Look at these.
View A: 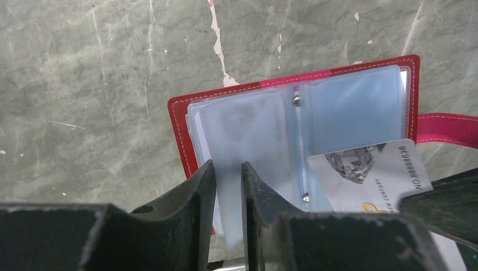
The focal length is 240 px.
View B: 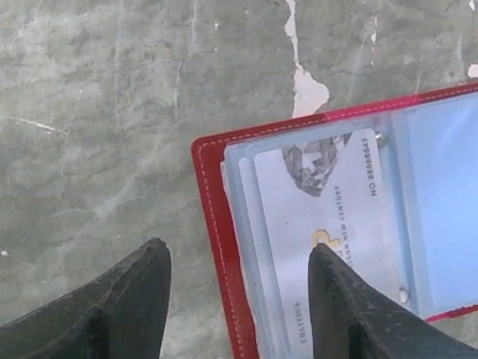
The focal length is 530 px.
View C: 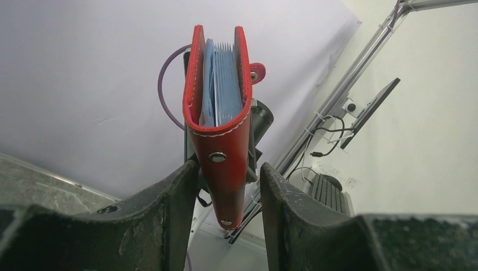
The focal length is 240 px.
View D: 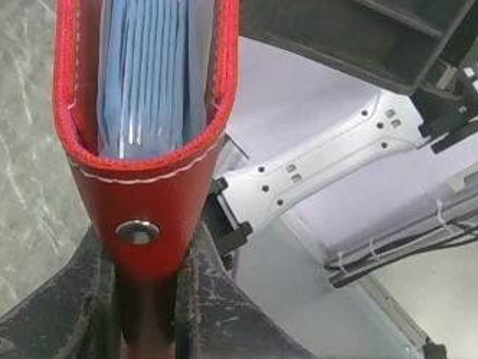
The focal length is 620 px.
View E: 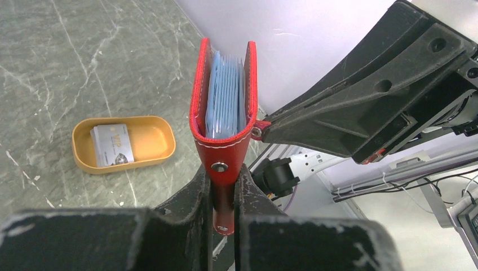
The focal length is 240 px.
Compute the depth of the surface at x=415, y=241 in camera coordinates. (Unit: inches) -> 40.1in
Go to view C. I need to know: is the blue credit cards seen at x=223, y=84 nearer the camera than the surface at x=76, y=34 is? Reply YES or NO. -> YES
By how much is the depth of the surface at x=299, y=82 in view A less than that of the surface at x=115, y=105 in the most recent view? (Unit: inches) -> 15.4in
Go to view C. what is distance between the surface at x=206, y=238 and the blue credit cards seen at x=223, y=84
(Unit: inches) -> 32.1in
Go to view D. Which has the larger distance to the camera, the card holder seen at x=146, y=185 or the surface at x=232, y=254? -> the surface at x=232, y=254
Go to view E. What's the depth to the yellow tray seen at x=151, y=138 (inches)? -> 21.7in
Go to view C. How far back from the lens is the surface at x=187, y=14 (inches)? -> 25.0in
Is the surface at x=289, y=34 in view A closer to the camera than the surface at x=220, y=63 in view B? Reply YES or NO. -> YES
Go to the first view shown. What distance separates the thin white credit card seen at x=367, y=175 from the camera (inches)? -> 4.9in
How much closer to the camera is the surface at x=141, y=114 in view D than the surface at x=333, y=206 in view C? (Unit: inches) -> 23.6in
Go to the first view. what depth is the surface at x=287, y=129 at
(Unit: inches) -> 6.0in
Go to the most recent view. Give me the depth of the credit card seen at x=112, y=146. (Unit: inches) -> 18.6in
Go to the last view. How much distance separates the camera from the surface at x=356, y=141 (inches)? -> 7.3in
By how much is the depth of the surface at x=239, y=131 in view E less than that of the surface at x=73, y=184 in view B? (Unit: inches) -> 4.4in
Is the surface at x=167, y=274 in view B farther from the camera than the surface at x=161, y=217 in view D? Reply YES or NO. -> YES
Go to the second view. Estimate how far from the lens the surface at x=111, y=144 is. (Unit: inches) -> 8.3in
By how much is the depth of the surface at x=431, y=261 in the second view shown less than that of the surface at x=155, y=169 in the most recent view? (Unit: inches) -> 11.9in
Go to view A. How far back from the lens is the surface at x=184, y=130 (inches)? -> 6.1in
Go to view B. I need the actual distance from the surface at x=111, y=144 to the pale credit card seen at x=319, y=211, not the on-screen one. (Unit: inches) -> 3.4in
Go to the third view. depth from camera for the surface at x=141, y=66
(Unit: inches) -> 26.2in
